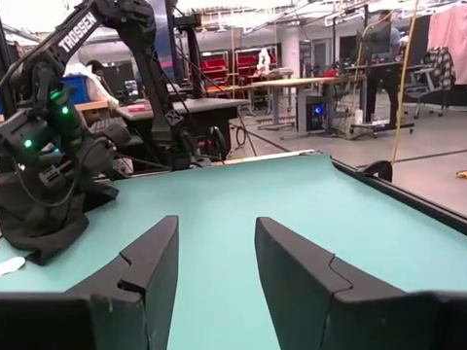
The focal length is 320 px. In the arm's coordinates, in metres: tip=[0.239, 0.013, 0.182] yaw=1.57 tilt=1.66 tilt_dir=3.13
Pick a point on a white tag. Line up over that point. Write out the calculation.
White tag: at (11, 265)
Spot straight below the gripper: below the picture
Gap right in the picture ~ -0.281 m
Gap up in the picture ~ 0.293 m
Picture right, in the arm's axes = (cos(yaw), sin(yaw)) = (cos(1.57), sin(1.57)) = (0.001, 1.000)
Picture up, in the arm's axes = (-sin(yaw), cos(yaw)) = (-1.000, 0.001)
Move = gap right * picture right + gap up * picture up = -0.281 * (0.001, 1.000) + 0.293 * (-1.000, 0.001) = (-0.293, -0.281) m
Target = tip + move = (0.239, 0.013) + (-0.293, -0.281) = (-0.054, -0.268) m
Length of the move = sqrt((-0.293)**2 + (-0.281)**2) = 0.406 m
Already lined up (within 0.02 m)? 0.406 >= 0.02, so no
